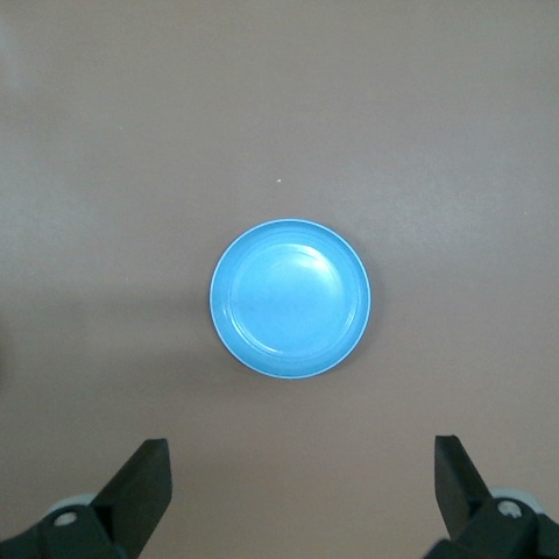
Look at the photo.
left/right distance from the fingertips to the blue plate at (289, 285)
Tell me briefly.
Roughly 4.0 cm left for the blue plate at (289, 285).

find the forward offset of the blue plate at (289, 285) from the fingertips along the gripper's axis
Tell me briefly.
41.0 cm forward.

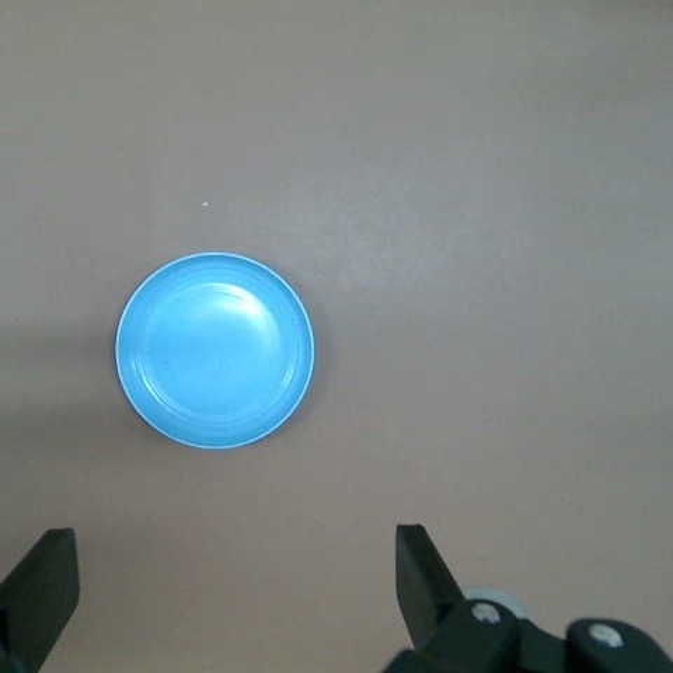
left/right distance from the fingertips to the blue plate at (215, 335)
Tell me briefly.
Roughly 4.4 cm left for the blue plate at (215, 335).

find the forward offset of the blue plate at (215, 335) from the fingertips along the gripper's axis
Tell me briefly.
39.8 cm forward.

